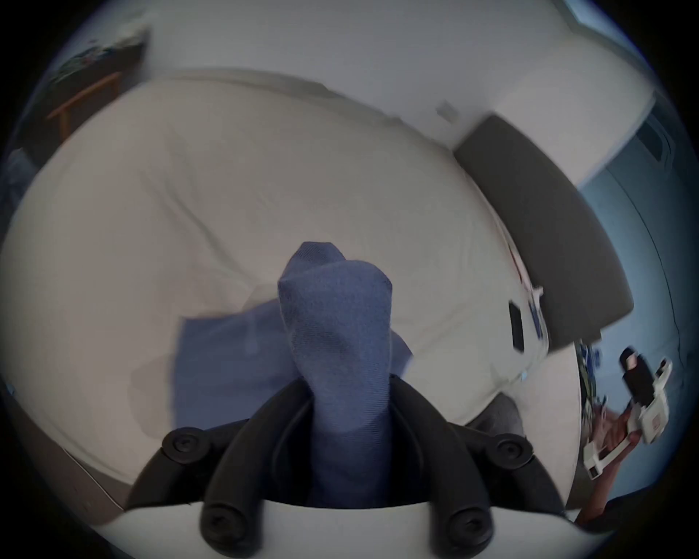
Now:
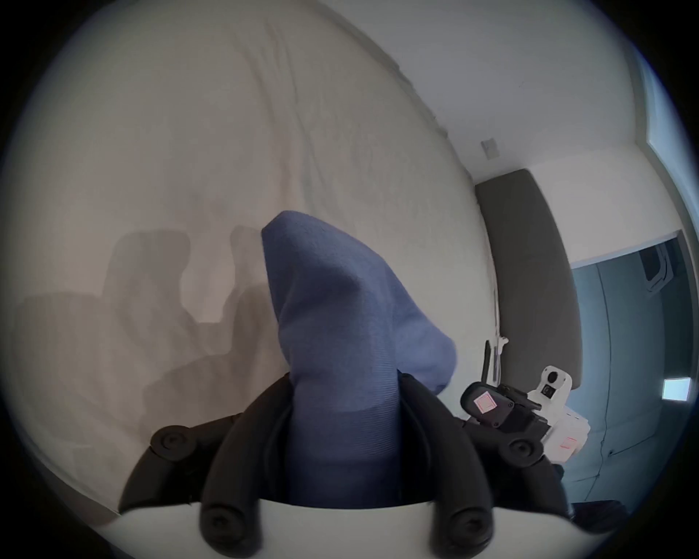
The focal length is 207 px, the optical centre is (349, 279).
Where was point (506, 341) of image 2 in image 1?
[540, 291]
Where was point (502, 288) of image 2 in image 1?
[515, 240]
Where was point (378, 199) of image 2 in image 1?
[271, 240]
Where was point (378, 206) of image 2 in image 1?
[271, 245]
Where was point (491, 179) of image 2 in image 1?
[462, 136]
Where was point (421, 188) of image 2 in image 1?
[340, 195]
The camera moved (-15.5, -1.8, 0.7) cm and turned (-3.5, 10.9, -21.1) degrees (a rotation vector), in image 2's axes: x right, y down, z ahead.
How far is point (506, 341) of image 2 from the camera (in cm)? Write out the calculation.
In image 1: (540, 291)
Lens distortion: too large to triangulate
Estimated depth ~ 85.2 cm
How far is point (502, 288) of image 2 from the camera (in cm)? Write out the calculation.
In image 1: (515, 240)
Lens distortion: too large to triangulate
Estimated depth ~ 99.5 cm
